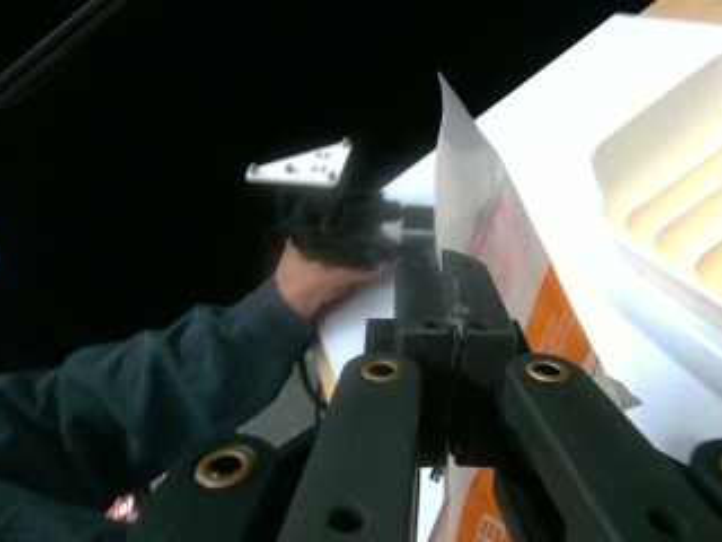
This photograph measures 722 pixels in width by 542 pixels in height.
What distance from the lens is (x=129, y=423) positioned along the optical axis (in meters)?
0.478

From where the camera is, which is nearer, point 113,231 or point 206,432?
point 206,432

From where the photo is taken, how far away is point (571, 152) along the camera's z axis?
0.478 m

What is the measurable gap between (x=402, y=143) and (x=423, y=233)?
92.6 cm

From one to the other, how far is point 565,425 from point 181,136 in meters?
1.262

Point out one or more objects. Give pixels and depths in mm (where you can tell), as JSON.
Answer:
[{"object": "tray", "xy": [630, 136], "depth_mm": 314}, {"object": "pouch", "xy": [486, 215]}]

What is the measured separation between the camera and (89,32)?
40.97 inches

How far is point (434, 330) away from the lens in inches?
3.19

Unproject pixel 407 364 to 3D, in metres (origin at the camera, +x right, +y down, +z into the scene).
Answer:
(0.007, 0.014, 0.074)

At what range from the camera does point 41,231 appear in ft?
4.068

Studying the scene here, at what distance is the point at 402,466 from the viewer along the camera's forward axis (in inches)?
2.15

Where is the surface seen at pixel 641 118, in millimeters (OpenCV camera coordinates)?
(185, -100, 312)

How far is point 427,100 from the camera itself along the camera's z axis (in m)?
1.279

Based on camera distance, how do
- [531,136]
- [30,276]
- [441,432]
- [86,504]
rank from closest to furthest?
[441,432] → [86,504] → [531,136] → [30,276]

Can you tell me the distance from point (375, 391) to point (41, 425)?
50.0cm

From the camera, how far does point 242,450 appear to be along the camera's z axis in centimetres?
5.9

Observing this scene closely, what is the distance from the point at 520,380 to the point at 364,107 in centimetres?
125.9

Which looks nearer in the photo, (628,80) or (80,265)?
(628,80)
